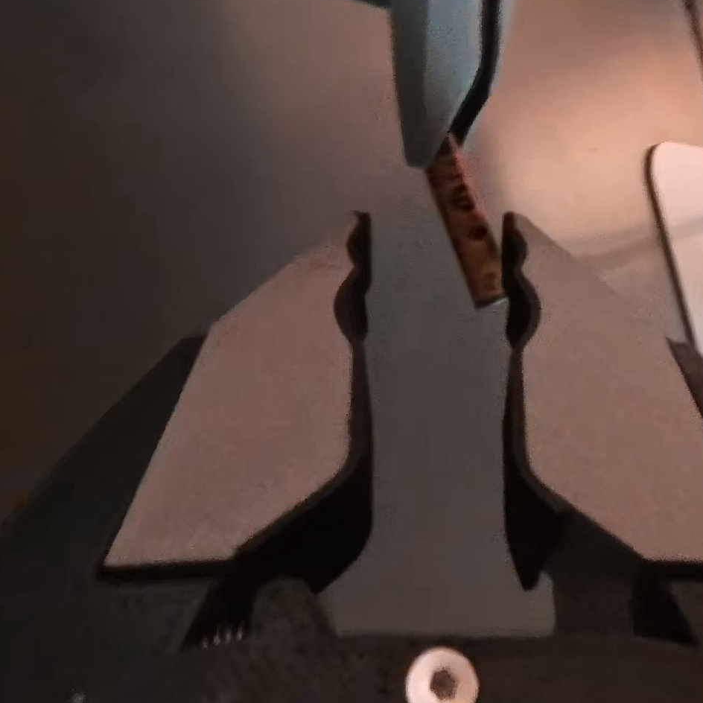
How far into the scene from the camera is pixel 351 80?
0.204m

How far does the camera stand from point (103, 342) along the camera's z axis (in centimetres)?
15.3

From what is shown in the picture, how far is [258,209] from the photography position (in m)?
0.178

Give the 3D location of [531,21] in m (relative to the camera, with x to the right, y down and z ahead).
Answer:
(0.090, -0.166, 0.273)

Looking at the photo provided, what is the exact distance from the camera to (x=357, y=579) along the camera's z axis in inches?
7.12

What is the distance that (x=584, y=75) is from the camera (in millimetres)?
294

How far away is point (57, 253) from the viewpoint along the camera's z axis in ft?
0.490

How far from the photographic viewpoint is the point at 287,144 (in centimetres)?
18.6

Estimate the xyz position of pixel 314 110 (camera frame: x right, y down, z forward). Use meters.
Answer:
(-0.012, -0.081, 0.194)

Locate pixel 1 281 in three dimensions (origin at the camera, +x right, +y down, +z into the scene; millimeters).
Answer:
(-75, -17, 143)

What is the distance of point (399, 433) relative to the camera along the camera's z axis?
0.642 feet

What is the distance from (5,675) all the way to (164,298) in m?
0.108

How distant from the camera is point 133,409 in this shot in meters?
0.088
